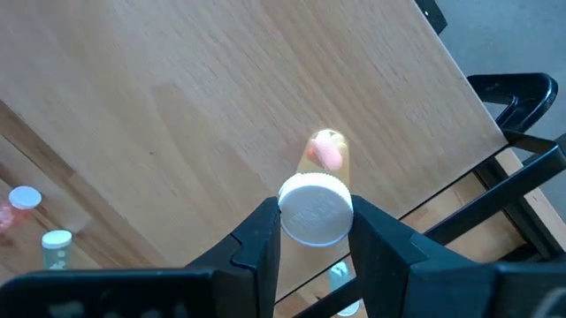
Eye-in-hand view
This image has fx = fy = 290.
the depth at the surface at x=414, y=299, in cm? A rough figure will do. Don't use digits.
six centimetres
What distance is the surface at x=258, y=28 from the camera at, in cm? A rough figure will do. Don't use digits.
fourteen centimetres
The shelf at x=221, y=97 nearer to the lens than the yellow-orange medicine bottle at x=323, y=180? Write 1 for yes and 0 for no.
0
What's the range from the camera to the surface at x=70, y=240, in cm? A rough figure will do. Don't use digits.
thirty-three centimetres
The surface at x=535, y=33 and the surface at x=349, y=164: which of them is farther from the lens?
the surface at x=535, y=33
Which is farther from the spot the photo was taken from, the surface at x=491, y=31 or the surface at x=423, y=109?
the surface at x=491, y=31
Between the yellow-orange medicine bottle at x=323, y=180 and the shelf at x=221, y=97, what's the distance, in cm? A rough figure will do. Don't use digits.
eight centimetres
